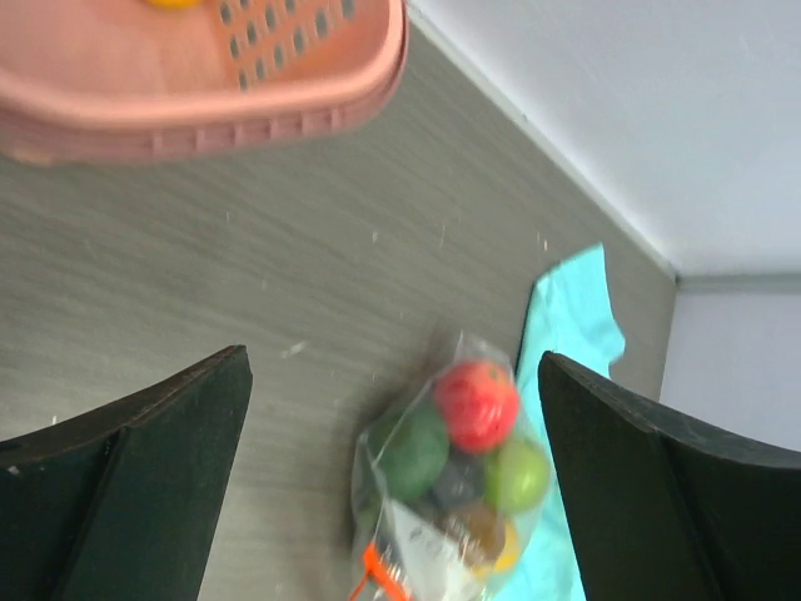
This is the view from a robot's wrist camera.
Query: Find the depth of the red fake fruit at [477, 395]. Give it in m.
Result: Around 0.43 m.
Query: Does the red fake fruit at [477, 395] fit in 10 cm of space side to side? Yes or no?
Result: yes
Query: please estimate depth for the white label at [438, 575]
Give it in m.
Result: Close to 0.35 m.
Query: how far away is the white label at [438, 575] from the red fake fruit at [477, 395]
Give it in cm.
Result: It comes to 15 cm.
